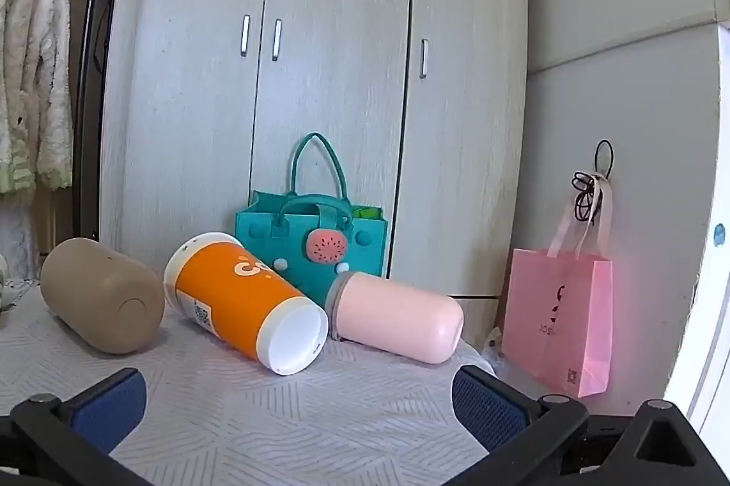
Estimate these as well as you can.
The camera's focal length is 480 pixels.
Q1. Suppose the image is mirrored across its horizontal midline. Is the tan cup located at (102, 295) then right or left of centre?
A1. left

Q2. Which way, left or right, should the robot turn its wrist to bring the tan cup located at (102, 295) to the middle of the picture?
A2. left

Q3. Would the tan cup located at (102, 295) need a longer hook than the wardrobe located at (324, 42) to pull it in to the camera?
A3. no

Q4. For which would a laser rangefinder at the camera measure a shorter light flight time: the orange cup located at (243, 300) or the wardrobe located at (324, 42)?
A4. the orange cup

